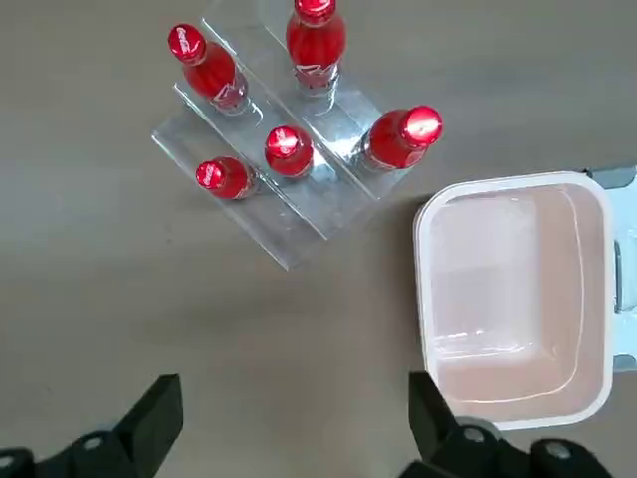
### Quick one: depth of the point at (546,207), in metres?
0.564

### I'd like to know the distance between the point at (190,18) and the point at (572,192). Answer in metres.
0.582

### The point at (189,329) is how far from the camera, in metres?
0.639

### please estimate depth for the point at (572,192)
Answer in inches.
19.0

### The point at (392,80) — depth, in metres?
0.575

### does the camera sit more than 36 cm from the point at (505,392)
yes

